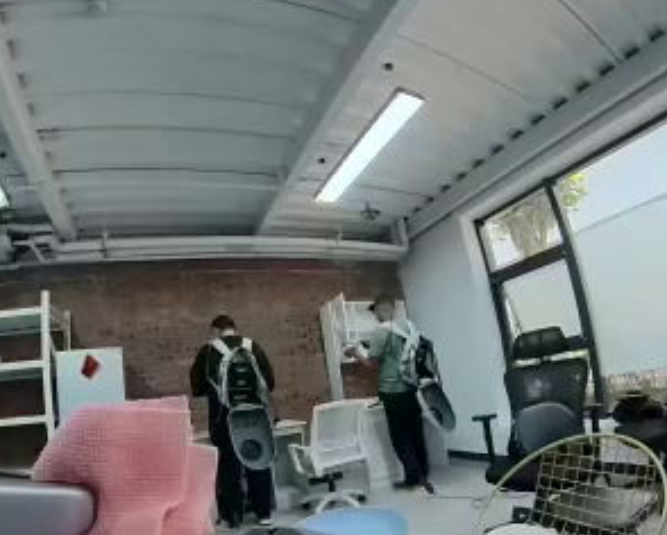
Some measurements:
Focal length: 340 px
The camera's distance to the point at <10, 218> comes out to 8 ft.
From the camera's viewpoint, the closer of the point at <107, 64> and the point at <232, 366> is the point at <107, 64>.
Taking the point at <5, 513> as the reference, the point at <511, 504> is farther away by 6 ft.
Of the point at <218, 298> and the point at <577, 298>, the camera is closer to the point at <577, 298>.
